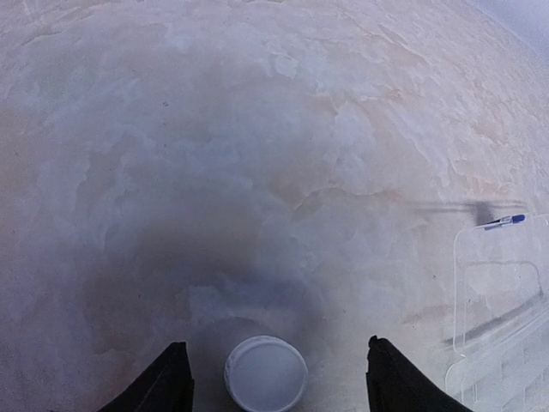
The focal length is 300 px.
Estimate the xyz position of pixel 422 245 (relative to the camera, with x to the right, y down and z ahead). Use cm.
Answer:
(7.6, 2.0, 14.3)

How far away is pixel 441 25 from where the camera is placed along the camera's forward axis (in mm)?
244

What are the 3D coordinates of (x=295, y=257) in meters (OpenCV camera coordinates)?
(0.008, 0.021, 0.124)

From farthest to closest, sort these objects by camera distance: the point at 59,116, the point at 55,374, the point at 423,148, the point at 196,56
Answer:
the point at 423,148 > the point at 196,56 > the point at 59,116 > the point at 55,374

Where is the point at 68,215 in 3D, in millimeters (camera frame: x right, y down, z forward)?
(-85, 4, 105)

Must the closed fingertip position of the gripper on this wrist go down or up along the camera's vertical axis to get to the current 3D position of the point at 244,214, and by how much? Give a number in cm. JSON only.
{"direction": "up", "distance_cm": 4.8}

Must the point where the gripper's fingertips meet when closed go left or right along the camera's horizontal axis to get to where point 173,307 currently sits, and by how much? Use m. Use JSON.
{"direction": "left", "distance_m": 0.040}

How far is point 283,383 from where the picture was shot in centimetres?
9.5

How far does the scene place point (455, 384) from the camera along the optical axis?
0.122m

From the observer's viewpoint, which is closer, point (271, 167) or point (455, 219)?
point (271, 167)

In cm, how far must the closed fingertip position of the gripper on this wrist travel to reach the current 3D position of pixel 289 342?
1.9

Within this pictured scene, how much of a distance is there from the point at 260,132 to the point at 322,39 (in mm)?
91

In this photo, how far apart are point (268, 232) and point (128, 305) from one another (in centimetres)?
6.4

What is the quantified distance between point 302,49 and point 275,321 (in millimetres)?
152

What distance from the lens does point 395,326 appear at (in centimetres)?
12.5

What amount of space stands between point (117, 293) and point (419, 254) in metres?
0.140

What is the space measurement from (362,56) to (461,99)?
0.094 metres

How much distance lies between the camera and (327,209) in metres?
0.136

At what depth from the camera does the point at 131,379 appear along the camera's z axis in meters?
0.092

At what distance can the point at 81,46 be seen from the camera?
0.431 feet

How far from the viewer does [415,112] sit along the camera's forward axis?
0.578 feet

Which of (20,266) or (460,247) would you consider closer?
(20,266)

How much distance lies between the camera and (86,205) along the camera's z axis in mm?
108

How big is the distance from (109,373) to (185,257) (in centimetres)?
5.6

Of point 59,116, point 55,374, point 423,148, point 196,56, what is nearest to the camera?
point 55,374

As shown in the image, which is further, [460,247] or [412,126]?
[412,126]

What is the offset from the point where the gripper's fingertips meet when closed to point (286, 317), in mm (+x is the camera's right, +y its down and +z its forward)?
(3, -7, 21)
